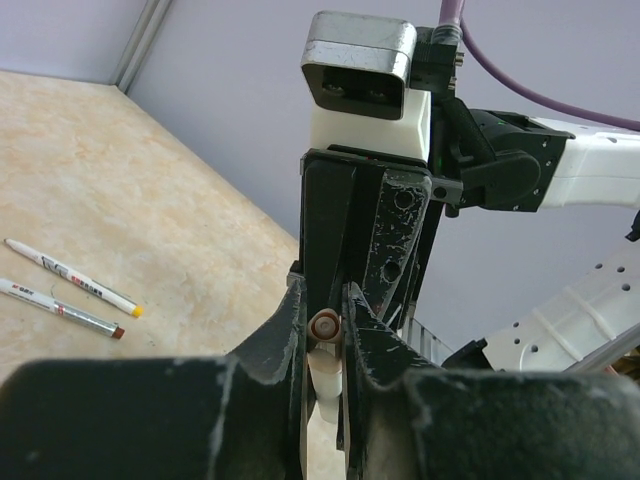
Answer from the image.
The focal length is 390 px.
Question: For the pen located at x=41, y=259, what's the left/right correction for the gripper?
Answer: 25.4 centimeters left, more or less.

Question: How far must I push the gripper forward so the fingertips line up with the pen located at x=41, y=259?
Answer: Estimated 12.4 centimeters.

